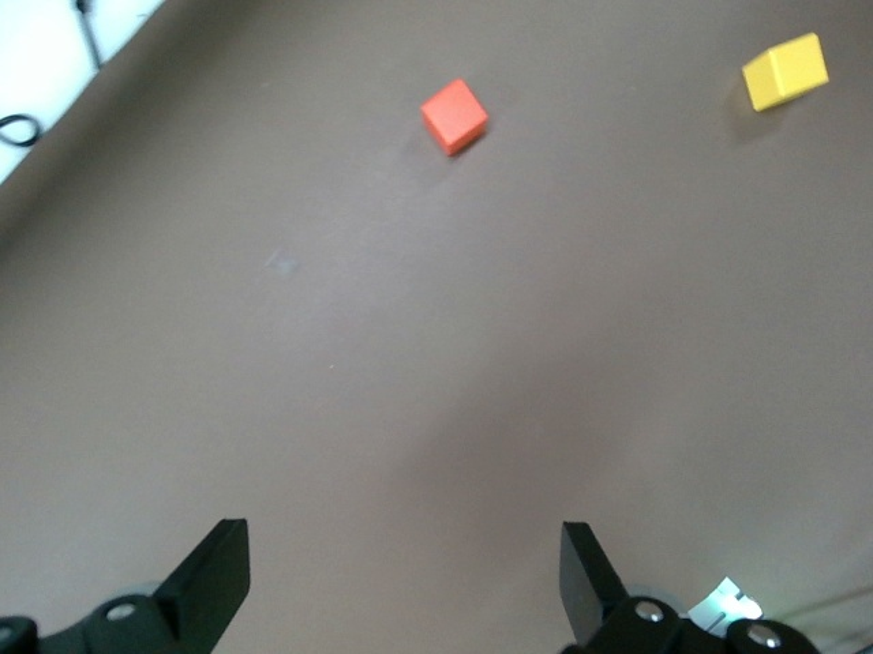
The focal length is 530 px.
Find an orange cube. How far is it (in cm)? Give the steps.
Pixel: (456, 119)
Opposite edges: (436, 92), (472, 141)
Size in pixels = √((472 − 436)² + (141 − 92)²) = 61 px
Physical size ≈ 5.9 cm
Depth = focal length × physical size ÷ size in pixels = 530 × 5.9 ÷ 61 = 51.3 cm
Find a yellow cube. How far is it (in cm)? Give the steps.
Pixel: (789, 68)
Opposite edges: (776, 47), (795, 96)
Size in pixels = √((795 − 776)² + (96 − 47)²) = 53 px
Physical size ≈ 5.4 cm
Depth = focal length × physical size ÷ size in pixels = 530 × 5.4 ÷ 53 = 54.0 cm
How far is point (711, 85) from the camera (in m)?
0.58
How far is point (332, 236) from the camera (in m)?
0.59
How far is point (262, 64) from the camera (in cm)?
56.8
